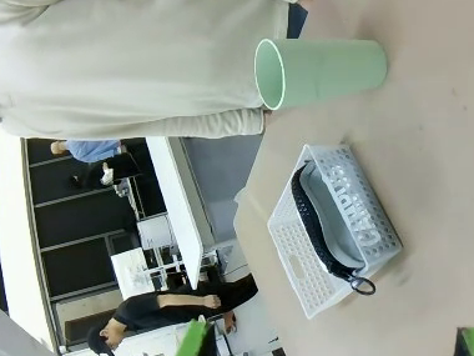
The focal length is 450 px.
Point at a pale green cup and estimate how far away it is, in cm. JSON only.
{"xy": [298, 71], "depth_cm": 47.1}
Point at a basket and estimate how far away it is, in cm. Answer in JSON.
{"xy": [351, 200], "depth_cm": 59.9}
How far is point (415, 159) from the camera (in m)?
0.548
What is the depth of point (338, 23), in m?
0.616
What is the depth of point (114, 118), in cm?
80.1
